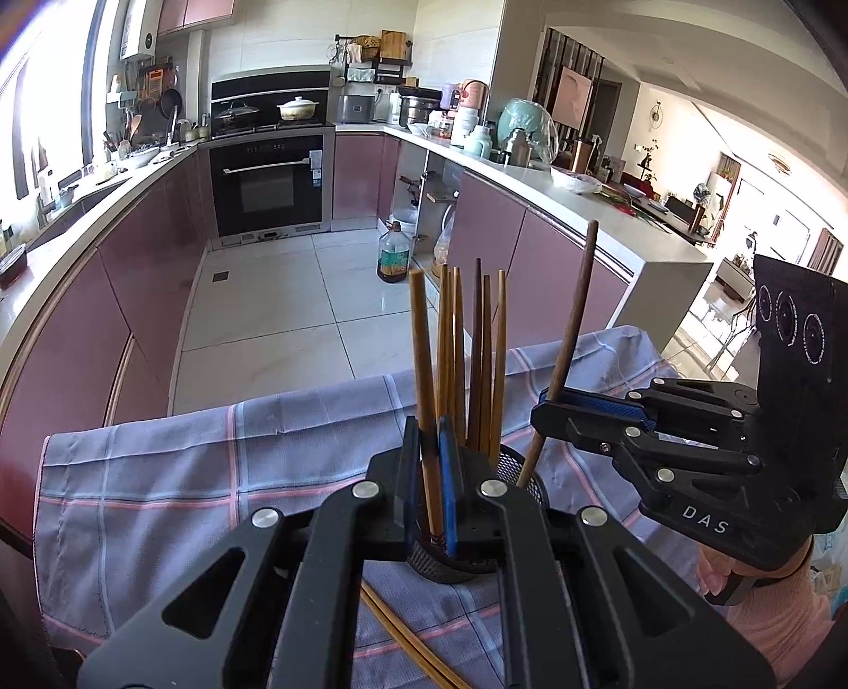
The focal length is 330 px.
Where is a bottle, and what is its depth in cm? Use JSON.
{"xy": [392, 259], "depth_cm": 174.5}
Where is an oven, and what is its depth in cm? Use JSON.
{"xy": [272, 180], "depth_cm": 178.4}
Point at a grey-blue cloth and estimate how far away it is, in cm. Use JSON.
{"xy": [172, 467], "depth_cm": 22.5}
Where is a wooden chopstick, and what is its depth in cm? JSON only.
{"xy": [570, 341], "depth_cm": 15.2}
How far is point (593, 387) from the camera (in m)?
0.380
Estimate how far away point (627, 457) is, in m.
0.110
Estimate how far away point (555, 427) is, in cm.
14.4
